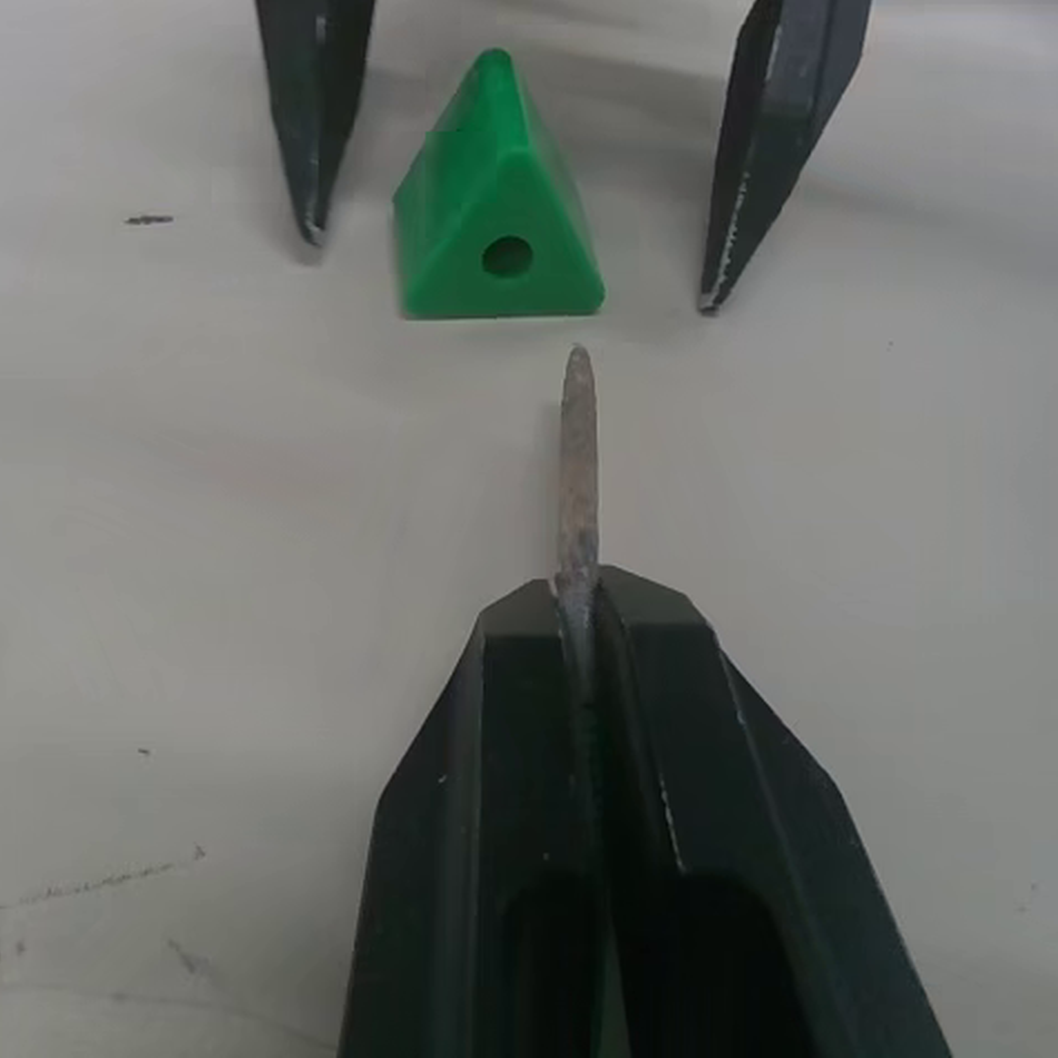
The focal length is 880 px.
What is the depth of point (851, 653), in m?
0.104
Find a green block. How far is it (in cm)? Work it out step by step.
Location: (493, 239)
Endpoints: (479, 60), (504, 315)
Span in pixels = √((504 - 479)² + (315 - 60)²) = 256 px
True span ≈ 3.8 cm
Distance = focal length · true span / span in pixels = 880 · 3.8 / 256 = 13.1 cm
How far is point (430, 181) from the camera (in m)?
0.131
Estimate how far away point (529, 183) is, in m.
0.117
